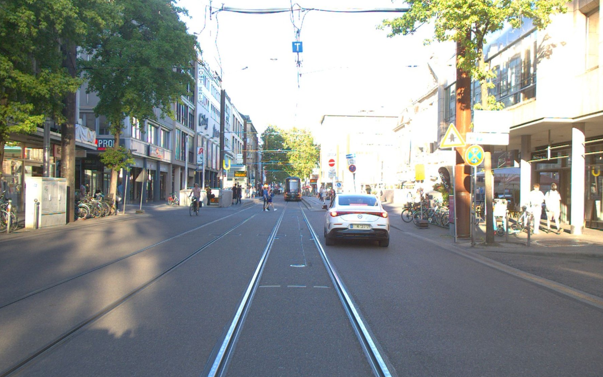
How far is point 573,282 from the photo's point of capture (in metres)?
9.83

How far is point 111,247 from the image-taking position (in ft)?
46.8

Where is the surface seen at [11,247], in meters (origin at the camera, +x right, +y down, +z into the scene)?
(-7.05, 1.36, 13.36)

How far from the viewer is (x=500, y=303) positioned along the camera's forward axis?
7742mm

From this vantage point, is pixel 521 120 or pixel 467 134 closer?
pixel 467 134

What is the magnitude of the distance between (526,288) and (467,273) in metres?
1.51

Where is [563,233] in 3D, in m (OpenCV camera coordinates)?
(9.30, 1.51, 19.20)

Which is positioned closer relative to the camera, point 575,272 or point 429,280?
point 429,280

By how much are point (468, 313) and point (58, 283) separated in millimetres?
6539

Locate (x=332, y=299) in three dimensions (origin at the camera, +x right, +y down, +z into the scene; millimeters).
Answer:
(454, 1528, 7828)

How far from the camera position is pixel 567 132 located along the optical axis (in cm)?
2250

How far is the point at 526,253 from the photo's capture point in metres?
14.2

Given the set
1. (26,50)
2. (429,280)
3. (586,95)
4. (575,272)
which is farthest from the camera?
(586,95)

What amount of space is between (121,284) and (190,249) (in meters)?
5.36

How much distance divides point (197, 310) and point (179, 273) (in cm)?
329

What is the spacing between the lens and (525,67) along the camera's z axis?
23355 millimetres

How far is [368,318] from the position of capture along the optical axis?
265 inches

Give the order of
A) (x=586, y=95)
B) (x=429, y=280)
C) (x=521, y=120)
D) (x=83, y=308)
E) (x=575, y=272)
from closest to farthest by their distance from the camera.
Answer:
1. (x=83, y=308)
2. (x=429, y=280)
3. (x=575, y=272)
4. (x=586, y=95)
5. (x=521, y=120)

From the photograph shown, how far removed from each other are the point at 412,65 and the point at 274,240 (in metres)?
7.86

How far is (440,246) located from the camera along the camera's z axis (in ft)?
52.4

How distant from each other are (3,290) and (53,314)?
209cm

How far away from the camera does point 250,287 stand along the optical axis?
29.0 ft

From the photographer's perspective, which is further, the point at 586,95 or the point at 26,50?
the point at 586,95
